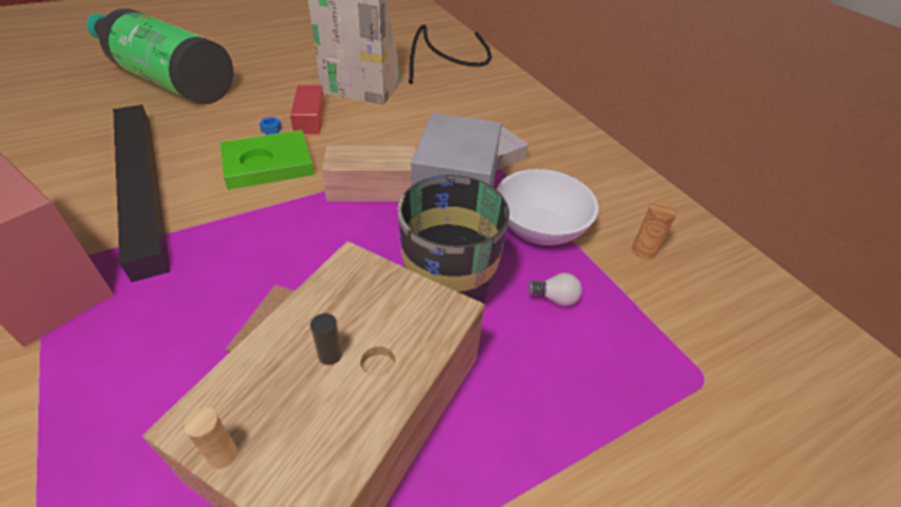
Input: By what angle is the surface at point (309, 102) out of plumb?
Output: 90°
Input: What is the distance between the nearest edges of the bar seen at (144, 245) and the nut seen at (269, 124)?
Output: 10 centimetres
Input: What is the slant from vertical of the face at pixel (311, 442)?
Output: 90°
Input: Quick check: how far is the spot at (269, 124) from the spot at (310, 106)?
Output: 5 centimetres
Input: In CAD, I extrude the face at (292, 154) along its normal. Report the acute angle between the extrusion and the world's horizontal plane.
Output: 90°
